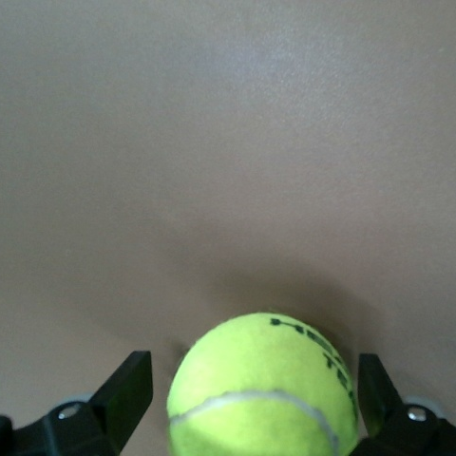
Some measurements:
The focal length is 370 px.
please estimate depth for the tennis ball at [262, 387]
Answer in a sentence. The tennis ball at [262, 387] appears at a camera distance of 11.1 cm.
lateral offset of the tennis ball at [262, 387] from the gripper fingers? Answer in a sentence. The arm's lateral step to align the jaws with the tennis ball at [262, 387] is 0.4 cm right.
